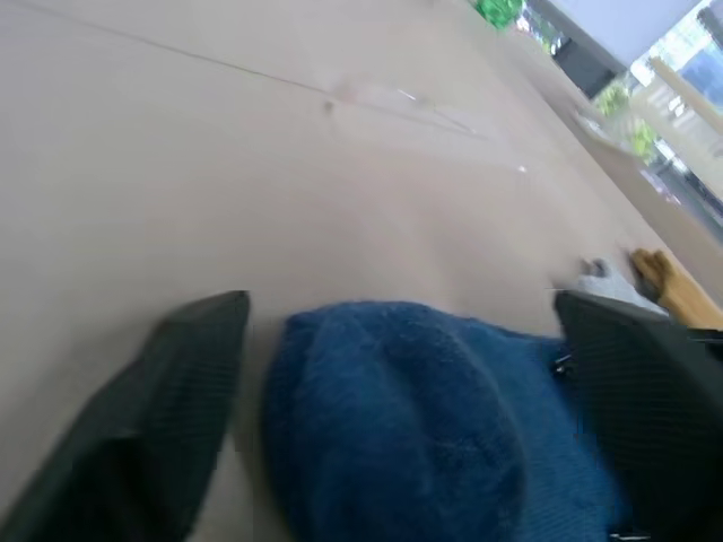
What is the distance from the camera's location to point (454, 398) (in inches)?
3.68

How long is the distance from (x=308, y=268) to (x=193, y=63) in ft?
0.317

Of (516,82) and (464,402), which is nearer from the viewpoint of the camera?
(464,402)

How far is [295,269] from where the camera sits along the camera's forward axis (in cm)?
12.8

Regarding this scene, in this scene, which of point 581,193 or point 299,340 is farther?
point 581,193

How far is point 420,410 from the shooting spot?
0.299ft

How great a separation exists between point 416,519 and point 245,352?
5.0 centimetres

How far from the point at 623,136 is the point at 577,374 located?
58.5 centimetres

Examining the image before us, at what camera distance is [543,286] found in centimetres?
21.8

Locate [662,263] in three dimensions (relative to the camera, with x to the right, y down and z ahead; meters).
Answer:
(0.216, -0.006, 0.320)

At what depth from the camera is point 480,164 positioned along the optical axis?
270mm

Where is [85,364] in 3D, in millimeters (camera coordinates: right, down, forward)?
(-54, 18, 83)

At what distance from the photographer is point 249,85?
0.176m

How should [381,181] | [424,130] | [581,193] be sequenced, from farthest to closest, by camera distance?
[581,193]
[424,130]
[381,181]

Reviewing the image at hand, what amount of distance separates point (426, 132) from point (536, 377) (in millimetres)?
158

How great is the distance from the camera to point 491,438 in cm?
9.0

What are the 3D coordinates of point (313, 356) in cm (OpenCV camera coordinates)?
(-1.1, 1.8, 9.4)

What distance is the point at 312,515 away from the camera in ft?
0.262

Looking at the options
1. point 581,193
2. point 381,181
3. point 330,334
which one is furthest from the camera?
point 581,193

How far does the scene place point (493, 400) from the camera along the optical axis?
9.7 centimetres

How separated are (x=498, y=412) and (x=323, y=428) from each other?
1.51 inches

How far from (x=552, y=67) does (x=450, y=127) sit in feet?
1.776
